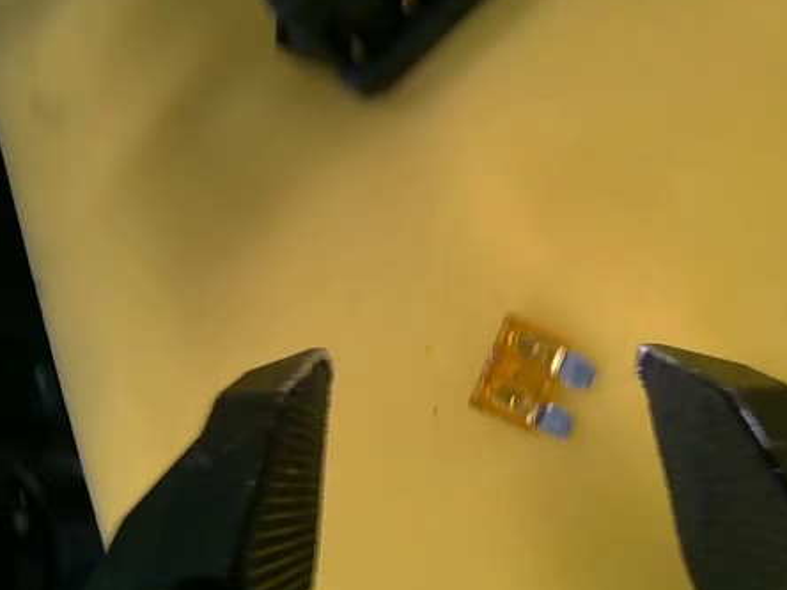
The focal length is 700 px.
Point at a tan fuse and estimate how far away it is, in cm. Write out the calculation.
Pixel: (523, 376)
Edge pixels: (516, 424), (554, 337)
Size in the image = sqrt((554 - 516)^2 + (424 - 337)^2) = 95 px
Actual size ≈ 1.7 cm
Depth = focal length * actual size / size in the image = 700 * 1.7 / 95 = 12.5 cm
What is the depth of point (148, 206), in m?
0.20
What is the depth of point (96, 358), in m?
0.21
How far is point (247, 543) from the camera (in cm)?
6.1
